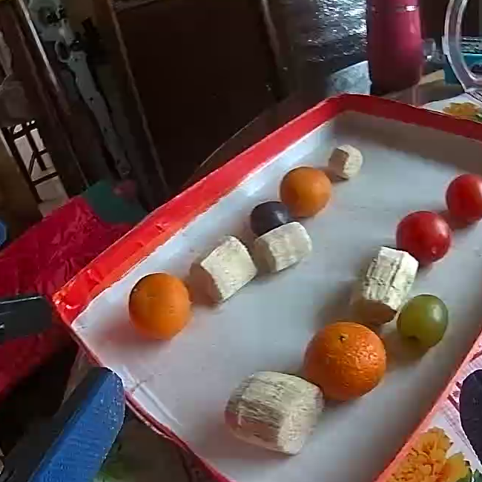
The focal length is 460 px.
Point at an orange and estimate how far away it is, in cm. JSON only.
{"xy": [345, 359], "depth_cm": 18.7}
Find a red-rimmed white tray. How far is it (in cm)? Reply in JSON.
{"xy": [180, 383], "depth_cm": 22.2}
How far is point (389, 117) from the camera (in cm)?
37.4
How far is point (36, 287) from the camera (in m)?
0.59
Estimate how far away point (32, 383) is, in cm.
53.9
